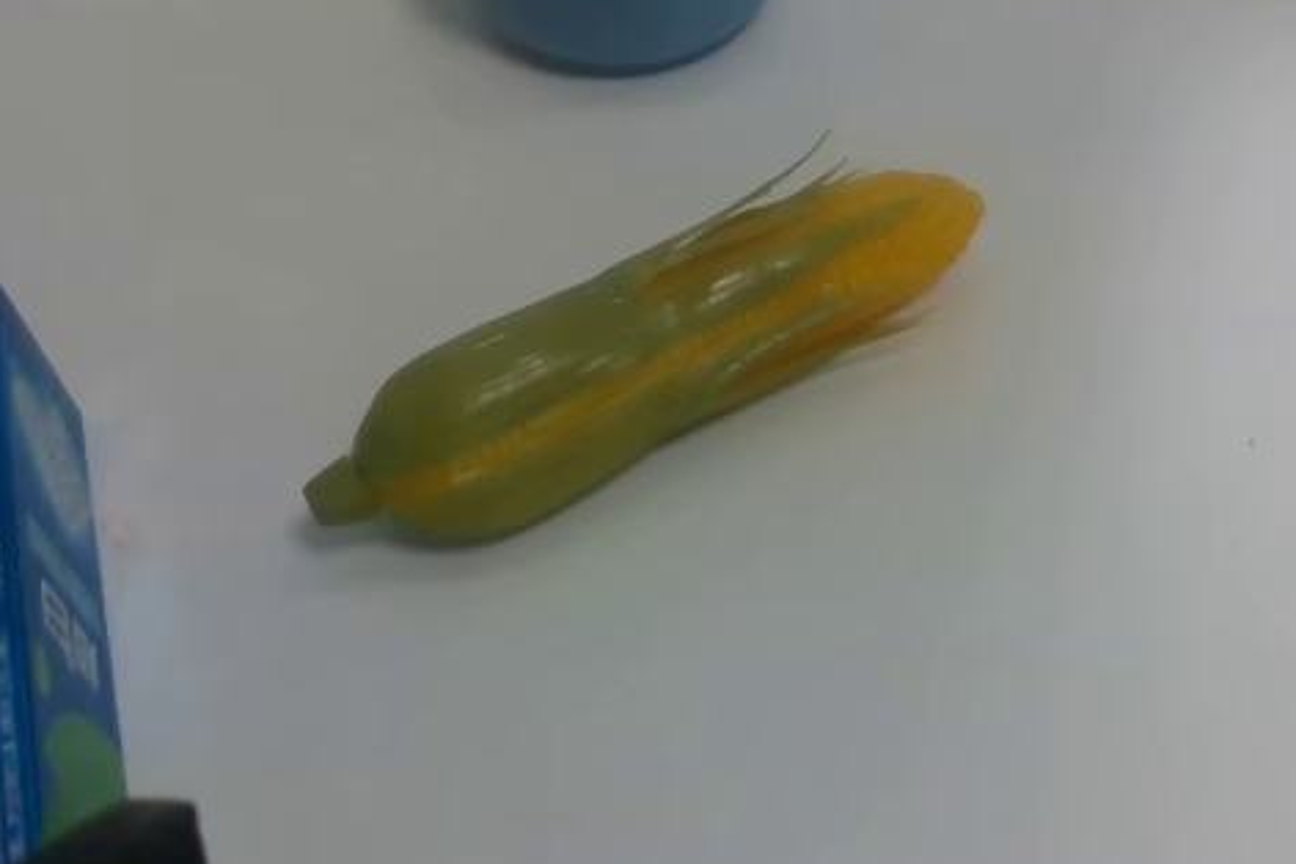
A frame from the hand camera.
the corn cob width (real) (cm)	5
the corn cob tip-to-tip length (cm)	20
